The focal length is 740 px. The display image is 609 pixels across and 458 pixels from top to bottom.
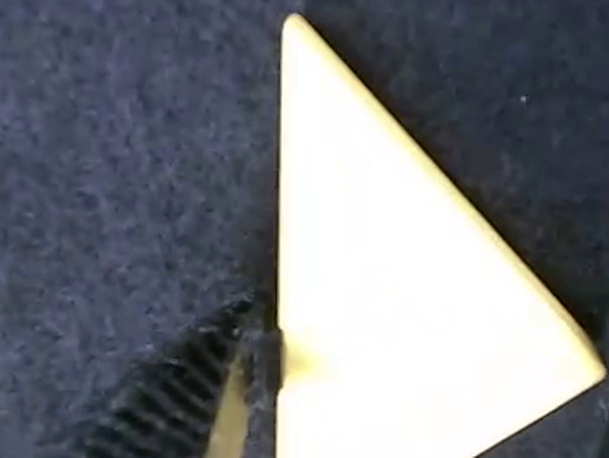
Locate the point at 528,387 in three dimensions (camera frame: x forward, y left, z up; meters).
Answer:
(0.115, -0.035, -0.025)

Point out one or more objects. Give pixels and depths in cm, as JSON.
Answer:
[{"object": "yellow triangle", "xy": [378, 308], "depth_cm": 11.3}]

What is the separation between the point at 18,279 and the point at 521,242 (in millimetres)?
78

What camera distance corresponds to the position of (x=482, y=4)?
94 millimetres

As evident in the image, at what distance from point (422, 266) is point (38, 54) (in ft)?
0.20

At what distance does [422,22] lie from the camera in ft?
0.31

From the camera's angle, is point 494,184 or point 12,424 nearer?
point 494,184

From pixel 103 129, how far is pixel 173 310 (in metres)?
0.03

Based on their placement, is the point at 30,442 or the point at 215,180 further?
the point at 30,442

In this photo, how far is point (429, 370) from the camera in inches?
4.59

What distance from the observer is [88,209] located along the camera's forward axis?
0.11 m

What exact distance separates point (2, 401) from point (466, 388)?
7.9 cm

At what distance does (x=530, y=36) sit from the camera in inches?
3.75

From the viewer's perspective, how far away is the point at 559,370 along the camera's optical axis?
113 millimetres

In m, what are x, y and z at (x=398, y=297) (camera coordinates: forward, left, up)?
(0.112, -0.014, -0.010)

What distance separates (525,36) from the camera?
3.76 inches

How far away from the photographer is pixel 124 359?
12.5 cm
